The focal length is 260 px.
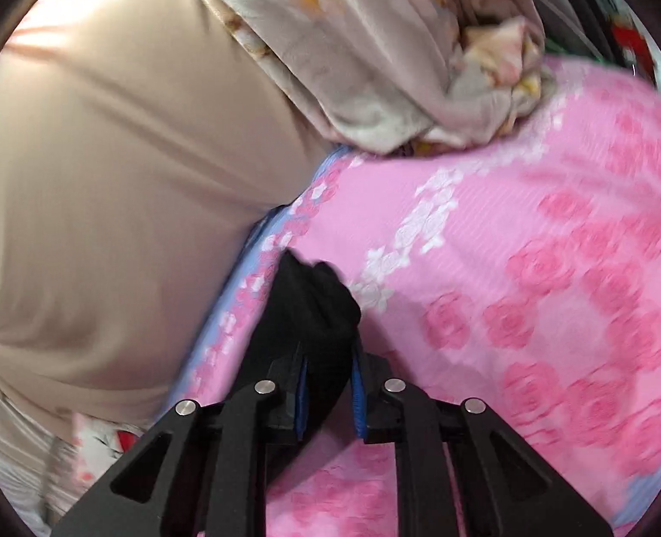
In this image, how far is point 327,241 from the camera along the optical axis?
1.037ft

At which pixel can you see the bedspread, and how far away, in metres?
[525, 309], 0.105 metres

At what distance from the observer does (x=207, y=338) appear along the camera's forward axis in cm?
54.5

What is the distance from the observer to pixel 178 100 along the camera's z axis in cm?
31.0

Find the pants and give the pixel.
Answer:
(307,304)

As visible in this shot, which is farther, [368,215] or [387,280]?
[368,215]

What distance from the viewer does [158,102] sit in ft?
0.977

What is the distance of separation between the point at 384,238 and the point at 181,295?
43.7 centimetres

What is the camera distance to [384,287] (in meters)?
0.201

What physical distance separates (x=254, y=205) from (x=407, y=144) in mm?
307

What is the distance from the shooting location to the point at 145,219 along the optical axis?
38.0cm

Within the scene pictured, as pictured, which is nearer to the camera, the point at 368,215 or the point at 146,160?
the point at 368,215

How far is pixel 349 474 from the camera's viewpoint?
0.123 metres

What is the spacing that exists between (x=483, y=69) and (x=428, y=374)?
277 mm

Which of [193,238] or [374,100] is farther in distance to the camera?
[193,238]

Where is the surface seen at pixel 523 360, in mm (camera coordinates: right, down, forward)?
(90, 43, 94)

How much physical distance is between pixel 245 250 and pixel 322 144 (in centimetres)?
27.1

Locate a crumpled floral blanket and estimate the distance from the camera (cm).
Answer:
(397, 73), 19.9 cm

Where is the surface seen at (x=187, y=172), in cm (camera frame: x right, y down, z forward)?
(-24.5, -16.4, 38.3)

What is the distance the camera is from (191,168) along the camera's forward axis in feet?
1.256
